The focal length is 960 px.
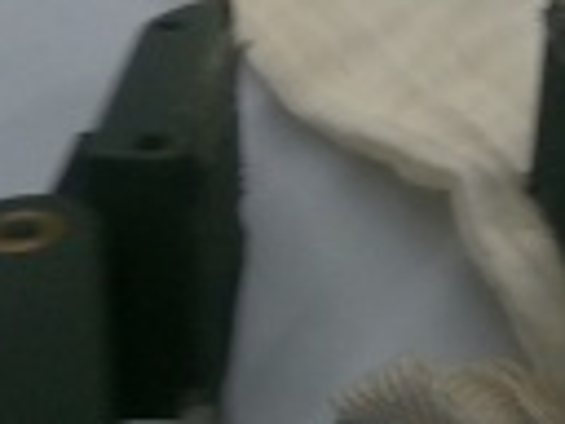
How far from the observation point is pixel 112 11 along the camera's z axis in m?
0.122

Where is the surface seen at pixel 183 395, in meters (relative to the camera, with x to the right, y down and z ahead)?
(-0.008, 0.015, 0.081)

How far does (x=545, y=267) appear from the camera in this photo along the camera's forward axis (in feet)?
0.328

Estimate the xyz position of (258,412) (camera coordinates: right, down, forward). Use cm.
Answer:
(-0.3, 2.2, 11.0)

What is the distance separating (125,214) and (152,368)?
13 mm

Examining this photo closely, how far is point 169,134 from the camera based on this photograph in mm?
79

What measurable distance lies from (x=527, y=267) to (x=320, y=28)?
0.037m

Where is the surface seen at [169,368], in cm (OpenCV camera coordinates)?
(-0.9, 1.3, 8.0)

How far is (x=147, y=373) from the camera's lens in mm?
80

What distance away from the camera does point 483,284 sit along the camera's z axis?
101mm

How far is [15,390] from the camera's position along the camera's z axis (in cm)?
6.1

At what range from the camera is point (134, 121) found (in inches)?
3.18

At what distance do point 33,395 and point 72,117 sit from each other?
0.064 meters

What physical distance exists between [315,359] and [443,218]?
22 mm

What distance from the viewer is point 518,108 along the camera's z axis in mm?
110

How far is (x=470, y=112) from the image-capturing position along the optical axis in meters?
0.109

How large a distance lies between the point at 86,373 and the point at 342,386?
4.9cm

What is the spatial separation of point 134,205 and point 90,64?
50 millimetres
